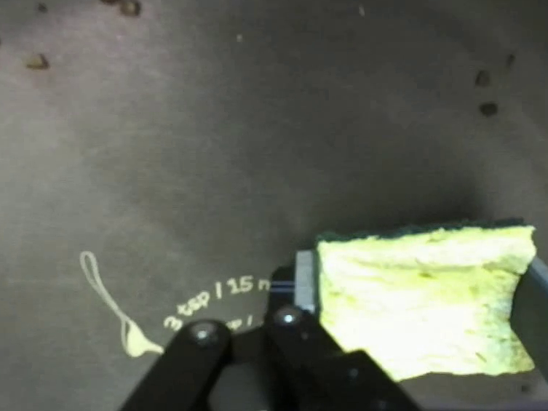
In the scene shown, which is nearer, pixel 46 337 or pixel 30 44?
pixel 30 44

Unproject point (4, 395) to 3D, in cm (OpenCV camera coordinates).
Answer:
(-9.1, 6.5, 18.6)

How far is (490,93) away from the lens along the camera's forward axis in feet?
0.48

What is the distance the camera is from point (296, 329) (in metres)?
0.12

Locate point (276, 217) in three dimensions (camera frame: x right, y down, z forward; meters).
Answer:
(0.001, 0.004, 0.163)

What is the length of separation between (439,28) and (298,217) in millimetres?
66

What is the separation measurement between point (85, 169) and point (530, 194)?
13.3 centimetres

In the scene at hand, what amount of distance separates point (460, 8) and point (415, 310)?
8.4 cm

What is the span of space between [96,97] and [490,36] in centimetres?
10.6

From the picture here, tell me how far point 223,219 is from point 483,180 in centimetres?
8.0

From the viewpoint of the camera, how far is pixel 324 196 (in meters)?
0.16

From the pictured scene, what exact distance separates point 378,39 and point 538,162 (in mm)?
63

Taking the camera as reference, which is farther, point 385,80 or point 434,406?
point 434,406

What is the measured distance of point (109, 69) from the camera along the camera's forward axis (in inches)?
5.60

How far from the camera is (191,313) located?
0.18 metres

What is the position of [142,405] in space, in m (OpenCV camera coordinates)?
(-0.023, 0.035, 0.095)

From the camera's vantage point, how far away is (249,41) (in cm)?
14.0

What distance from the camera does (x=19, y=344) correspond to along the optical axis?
178mm

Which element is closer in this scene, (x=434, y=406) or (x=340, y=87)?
(x=340, y=87)

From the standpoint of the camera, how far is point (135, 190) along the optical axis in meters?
0.16

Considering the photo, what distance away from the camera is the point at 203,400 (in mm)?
98
